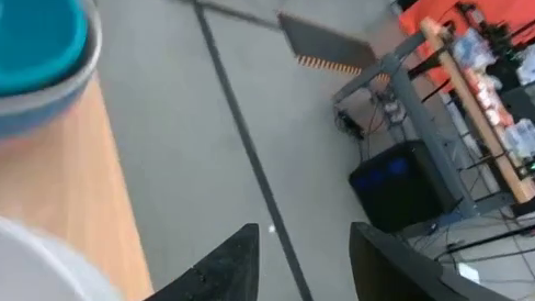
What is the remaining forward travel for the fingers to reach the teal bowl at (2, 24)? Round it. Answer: Still 15 cm.
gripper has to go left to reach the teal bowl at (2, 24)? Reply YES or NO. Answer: YES
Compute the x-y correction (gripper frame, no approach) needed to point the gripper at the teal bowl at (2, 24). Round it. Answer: It's 18 cm to the left and 7 cm up.
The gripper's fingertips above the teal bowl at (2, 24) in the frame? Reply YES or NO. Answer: NO.
